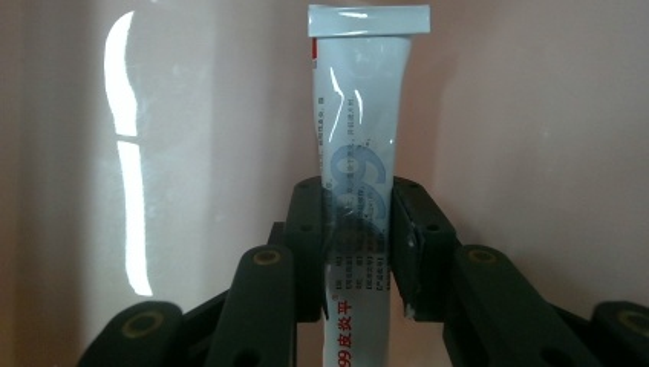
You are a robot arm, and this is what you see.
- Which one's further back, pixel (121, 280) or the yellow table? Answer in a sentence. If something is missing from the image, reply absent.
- absent
- Pixel (163, 104) — depth in meters? Answer in a sentence.
- The camera is separated from pixel (163, 104) by 0.131 m.
- Where in the image can you see a white tube? If something is missing from the image, reply absent.
- (360, 153)
